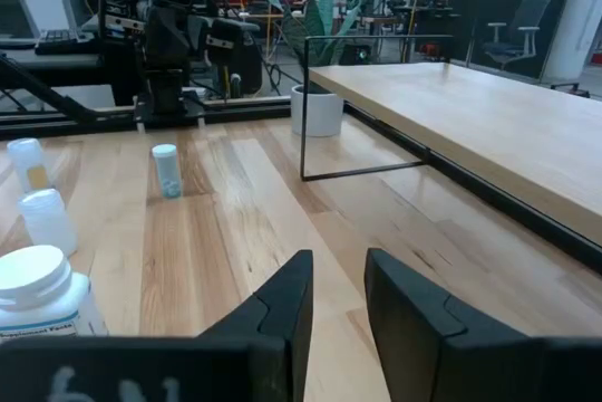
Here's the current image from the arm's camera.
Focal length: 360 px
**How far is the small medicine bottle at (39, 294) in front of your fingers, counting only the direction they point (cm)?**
6.9 centimetres.

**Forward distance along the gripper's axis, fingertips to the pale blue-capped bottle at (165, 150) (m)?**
0.312 metres.

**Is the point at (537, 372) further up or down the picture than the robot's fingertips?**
Down.

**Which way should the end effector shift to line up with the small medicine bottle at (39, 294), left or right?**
Left.

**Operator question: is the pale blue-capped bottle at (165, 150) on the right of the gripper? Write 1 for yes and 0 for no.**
0

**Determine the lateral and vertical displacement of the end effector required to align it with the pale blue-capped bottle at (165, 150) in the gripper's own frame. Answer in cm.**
Left by 17.3 centimetres / down by 3.1 centimetres.

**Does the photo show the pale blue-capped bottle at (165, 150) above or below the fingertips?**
Above.

